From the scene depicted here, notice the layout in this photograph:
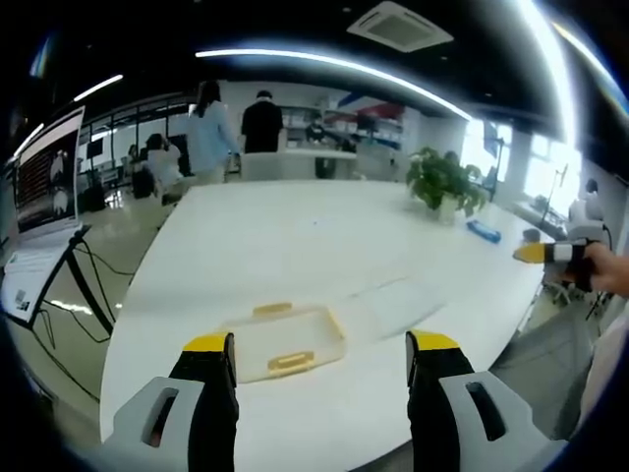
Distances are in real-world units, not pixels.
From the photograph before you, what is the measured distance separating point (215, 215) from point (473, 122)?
6.049 m

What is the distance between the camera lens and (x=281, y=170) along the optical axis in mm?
1131

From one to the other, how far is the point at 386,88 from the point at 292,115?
240.5 centimetres

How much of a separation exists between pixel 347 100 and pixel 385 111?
109.4cm

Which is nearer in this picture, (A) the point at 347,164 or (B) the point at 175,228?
(B) the point at 175,228

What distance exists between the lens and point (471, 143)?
13.012 feet

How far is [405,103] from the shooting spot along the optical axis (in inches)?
174.56

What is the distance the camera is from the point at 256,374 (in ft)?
0.722

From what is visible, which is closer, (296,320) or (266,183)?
(296,320)

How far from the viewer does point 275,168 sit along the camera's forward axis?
1114 millimetres

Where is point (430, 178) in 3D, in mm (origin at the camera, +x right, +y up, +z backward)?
(448, 242, -737)

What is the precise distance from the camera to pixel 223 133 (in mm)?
1667

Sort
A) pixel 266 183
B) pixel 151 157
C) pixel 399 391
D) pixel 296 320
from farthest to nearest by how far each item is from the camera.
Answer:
pixel 151 157 > pixel 266 183 > pixel 296 320 > pixel 399 391

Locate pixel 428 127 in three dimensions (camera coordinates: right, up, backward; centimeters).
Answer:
(309.5, 318.4, -481.0)

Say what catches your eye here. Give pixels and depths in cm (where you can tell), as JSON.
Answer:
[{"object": "transparent lid", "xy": [397, 300]}, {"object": "clear plastic food container", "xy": [283, 339]}, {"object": "white worktop", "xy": [295, 247], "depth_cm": 51.1}]

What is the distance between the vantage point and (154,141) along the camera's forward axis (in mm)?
1400

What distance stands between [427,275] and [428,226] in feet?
1.155

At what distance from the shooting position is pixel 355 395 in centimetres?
20.3
